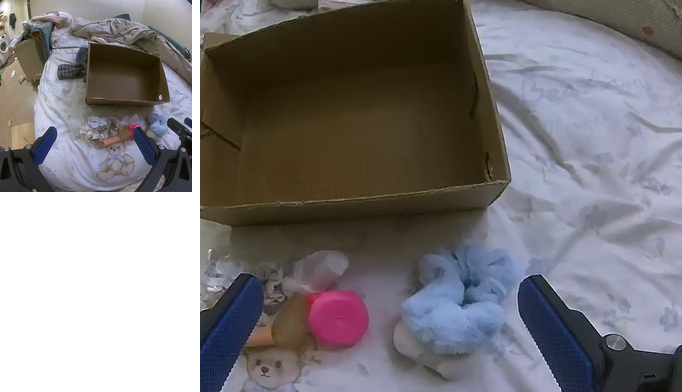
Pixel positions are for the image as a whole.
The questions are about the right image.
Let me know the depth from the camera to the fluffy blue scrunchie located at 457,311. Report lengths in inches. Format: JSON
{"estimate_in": 8}
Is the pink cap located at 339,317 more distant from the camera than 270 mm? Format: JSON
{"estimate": false}
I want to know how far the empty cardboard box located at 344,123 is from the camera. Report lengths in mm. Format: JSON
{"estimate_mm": 321}
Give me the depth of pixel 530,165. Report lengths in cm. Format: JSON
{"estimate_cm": 32}
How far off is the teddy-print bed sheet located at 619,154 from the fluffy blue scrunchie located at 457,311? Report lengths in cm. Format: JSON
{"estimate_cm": 26}
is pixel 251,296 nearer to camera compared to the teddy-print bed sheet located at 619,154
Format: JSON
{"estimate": true}
